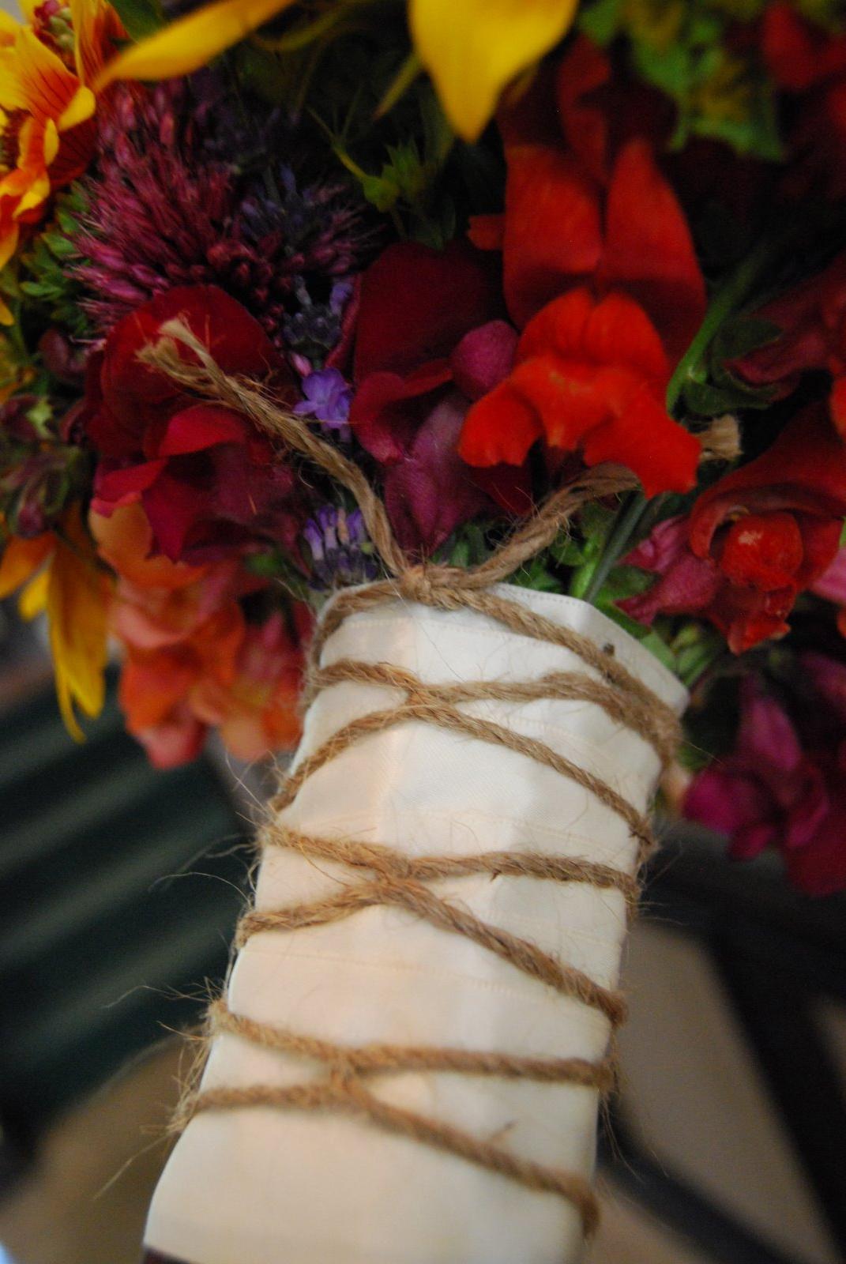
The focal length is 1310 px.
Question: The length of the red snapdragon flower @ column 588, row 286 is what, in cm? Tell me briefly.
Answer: Roughly 5.3 centimeters at its longest.

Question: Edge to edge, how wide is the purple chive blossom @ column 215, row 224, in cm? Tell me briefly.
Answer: roughly 3.9 centimeters

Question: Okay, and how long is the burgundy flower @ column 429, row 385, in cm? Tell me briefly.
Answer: I'd guess 4.4 centimeters.

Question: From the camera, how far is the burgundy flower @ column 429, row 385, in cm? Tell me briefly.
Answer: I'd say 18.4 centimeters.

